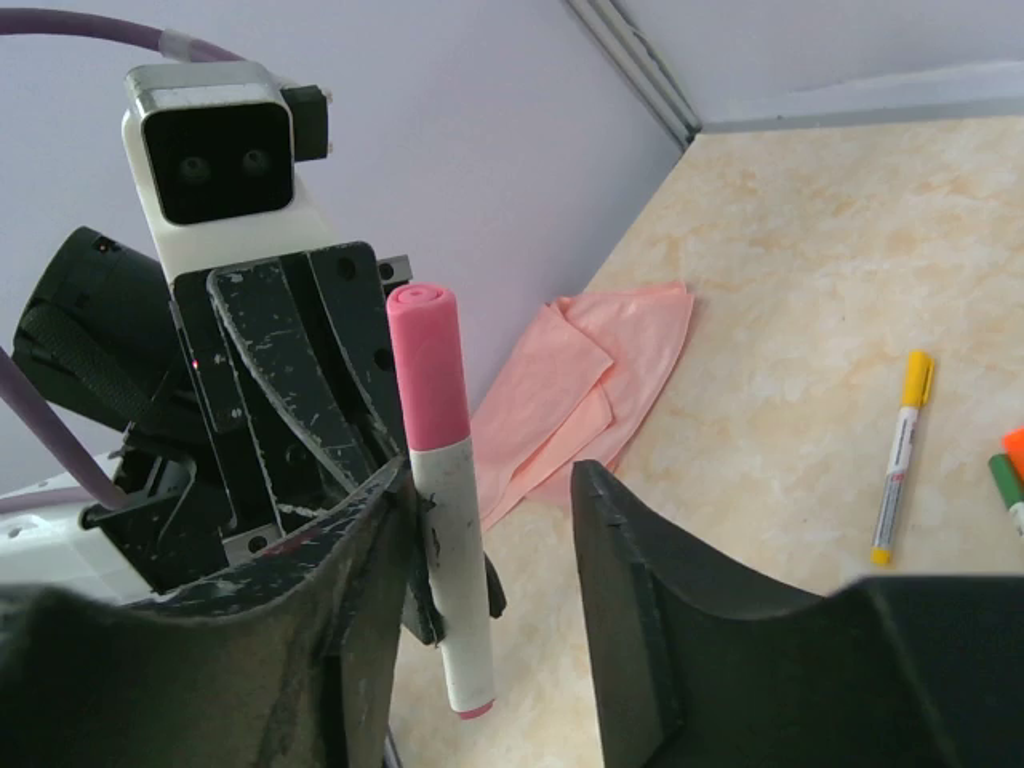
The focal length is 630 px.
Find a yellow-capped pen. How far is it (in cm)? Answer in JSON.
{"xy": [919, 367], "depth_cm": 39.3}
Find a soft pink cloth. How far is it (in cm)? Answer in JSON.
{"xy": [584, 375], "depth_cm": 64.5}
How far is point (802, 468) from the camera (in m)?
0.42
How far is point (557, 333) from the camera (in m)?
0.72
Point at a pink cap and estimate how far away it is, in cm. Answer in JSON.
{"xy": [421, 311], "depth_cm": 10.8}
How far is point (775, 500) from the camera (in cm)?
42.6
